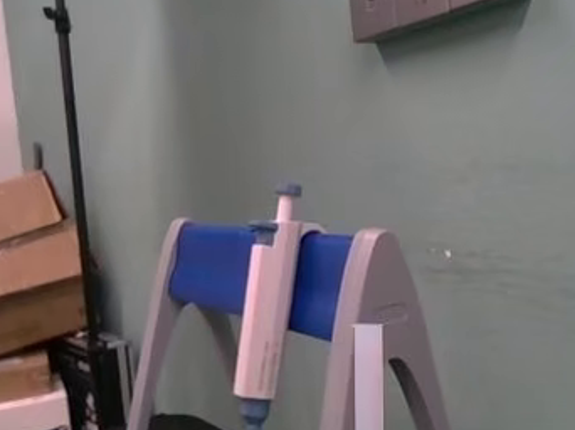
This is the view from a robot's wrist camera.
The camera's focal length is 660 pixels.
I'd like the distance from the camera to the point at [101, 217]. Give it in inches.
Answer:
73.4in
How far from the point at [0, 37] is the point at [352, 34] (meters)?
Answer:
1.952m
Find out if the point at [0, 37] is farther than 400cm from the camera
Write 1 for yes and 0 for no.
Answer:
0
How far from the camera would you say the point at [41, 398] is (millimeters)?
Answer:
1612mm
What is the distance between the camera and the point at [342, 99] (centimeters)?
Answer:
98.2cm
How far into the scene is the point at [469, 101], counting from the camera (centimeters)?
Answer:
79.0cm
